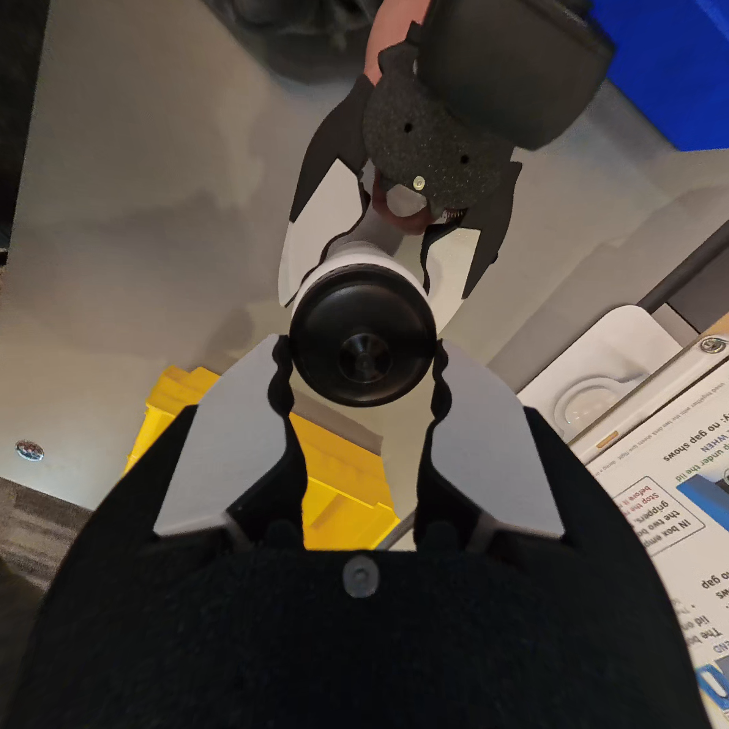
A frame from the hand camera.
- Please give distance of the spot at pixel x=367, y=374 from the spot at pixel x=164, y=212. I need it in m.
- 0.296 m.
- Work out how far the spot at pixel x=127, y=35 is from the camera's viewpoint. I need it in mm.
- 241 mm.
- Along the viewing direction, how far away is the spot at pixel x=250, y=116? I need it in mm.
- 264 mm.
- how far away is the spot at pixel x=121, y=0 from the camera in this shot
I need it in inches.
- 9.2 in.
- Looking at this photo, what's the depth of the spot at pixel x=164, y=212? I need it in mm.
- 296 mm.
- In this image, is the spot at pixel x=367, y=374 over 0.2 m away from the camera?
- No.
